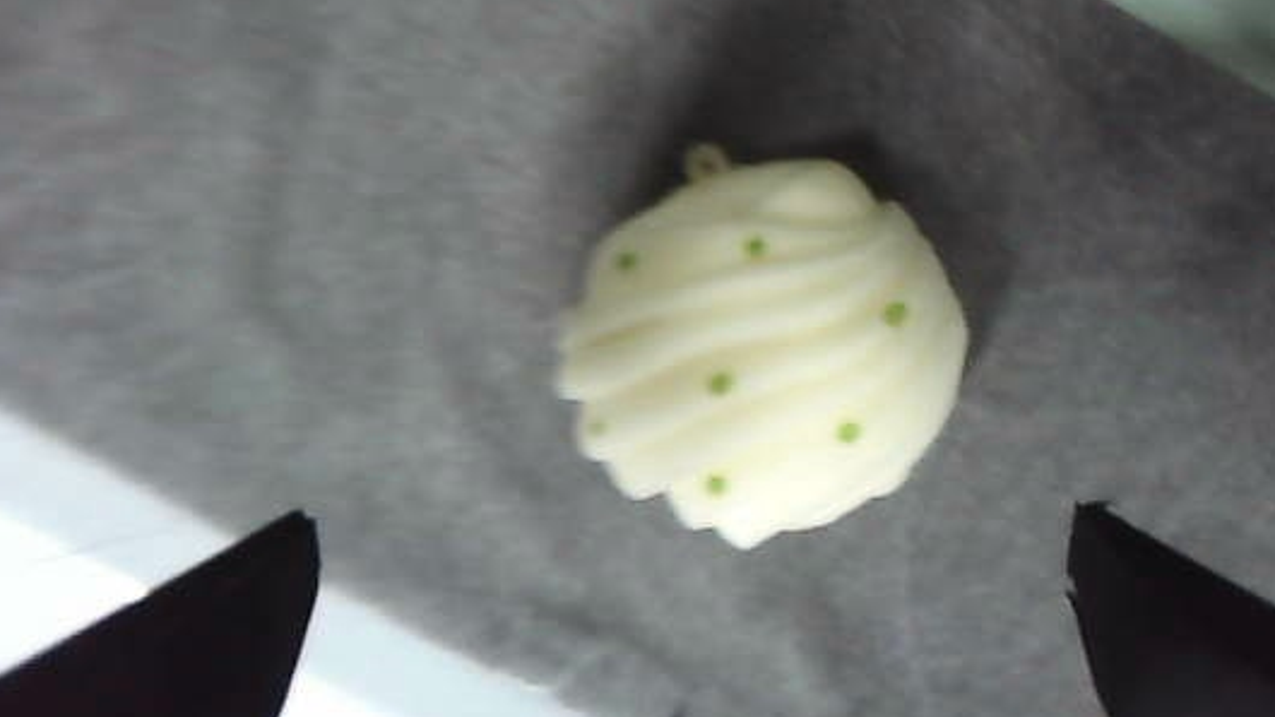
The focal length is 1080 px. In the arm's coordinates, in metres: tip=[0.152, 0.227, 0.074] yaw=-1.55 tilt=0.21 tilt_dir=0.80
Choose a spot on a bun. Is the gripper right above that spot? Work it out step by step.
Bun: pixel (758, 347)
Going straight down, the gripper lands at: (726, 463)
Gap right in the picture ≈ 0.003 m
Gap up in the picture ≈ 0.017 m
Picture right, in the arm's axes = (cos(yaw), sin(yaw)) = (cos(-1.55), sin(-1.55)) = (0.021, -1.000)
Picture up, in the arm's axes = (-sin(yaw), cos(yaw)) = (1.000, 0.021)
Move = gap right * picture right + gap up * picture up = 0.003 * (0.021, -1.000) + 0.017 * (1.000, 0.021) = (0.017, -0.003) m
New position = tip + move = (0.152, 0.227) + (0.017, -0.003) = (0.169, 0.224) m
Length of the move = sqrt(0.017^2 + (-0.003)^2) = 0.017 m
Lined up (within 0.02 m)? 0.017 < 0.02, so yes
